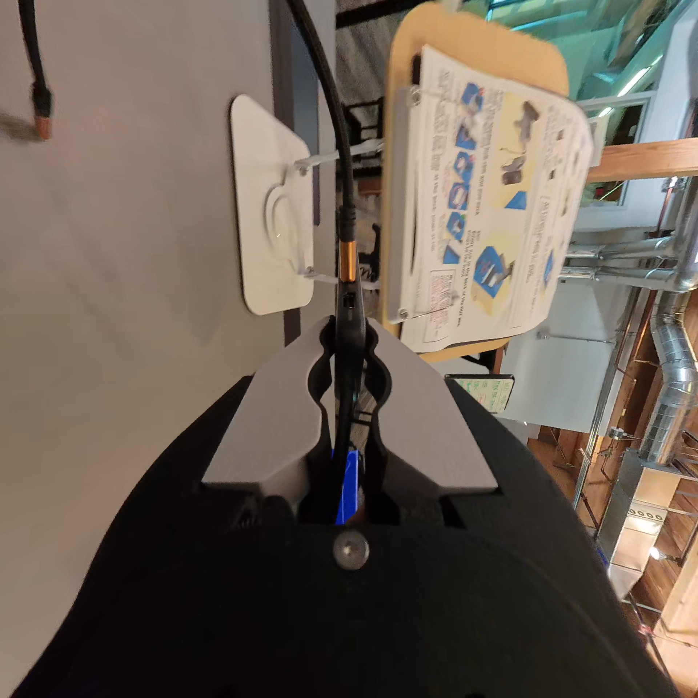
Q: Please report the distance between the lens and pixel (387,198). Give it in millimetres. Say it as you would aloud.
A: Two hundred eighty-nine millimetres
Q: Along the viewing direction, how far away is pixel (653,376) (millimetres)? Say it as you would aloud.
A: Three thousand one hundred ninety-nine millimetres
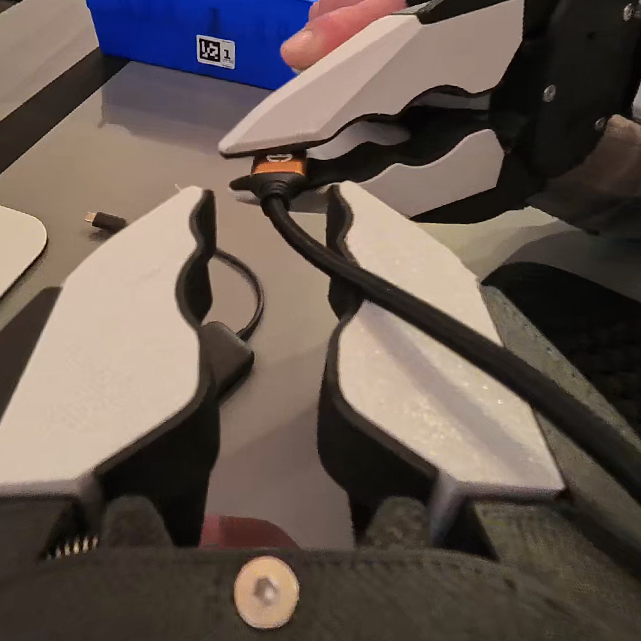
Q: Please report the distance between the lens and pixel (0,89). Give it in millimetres. Say it as you would aloud.
A: Four hundred forty-one millimetres
Q: Along the viewing direction, how far away is pixel (513,474) (millimetres)? Say it as you would aloud.
A: Seventy millimetres
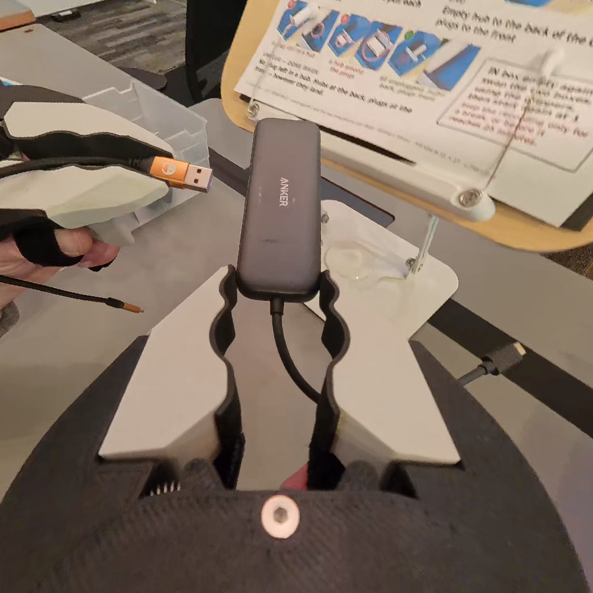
Q: Please report the distance between the lens and pixel (38,126). Give it in millimetres. Say it as you would aloud.
A: One hundred fifty-six millimetres
Q: Along the viewing direction, how far away is pixel (588,98) (millimetres)? Say it as you would aloud.
A: One hundred eighty-six millimetres
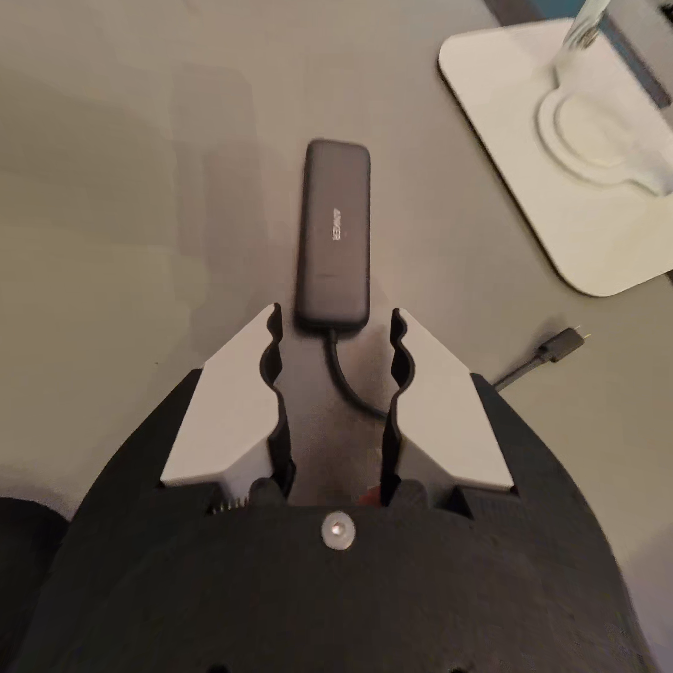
Q: Please report the distance between the lens and pixel (541,409). Give it in millimetres. Say it as you would aloud.
A: One hundred sixty-three millimetres
Q: Along the viewing direction, how far away is pixel (7,62) (millimetres)? Say it as you would aloud.
A: One hundred sixty-nine millimetres
